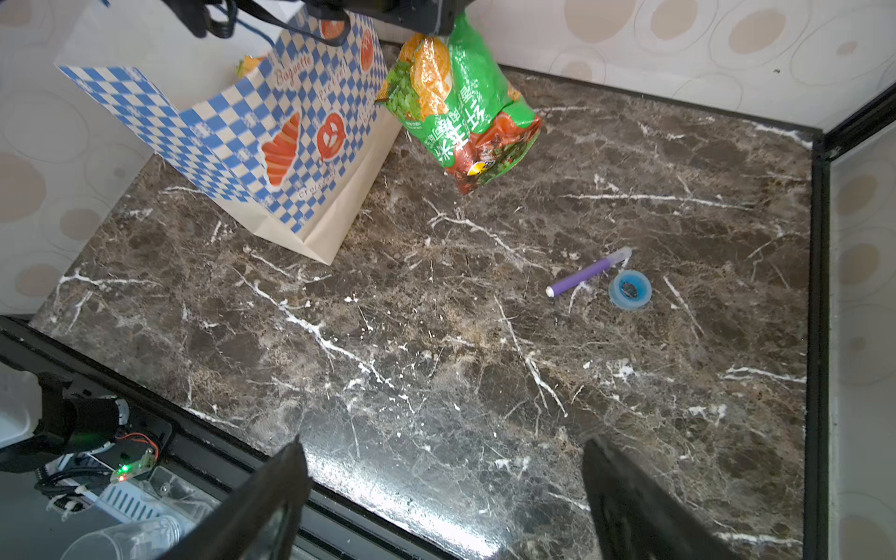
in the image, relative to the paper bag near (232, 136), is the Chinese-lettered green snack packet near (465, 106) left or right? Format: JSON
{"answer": "right"}
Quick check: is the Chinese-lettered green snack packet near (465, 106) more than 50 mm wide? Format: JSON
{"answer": true}
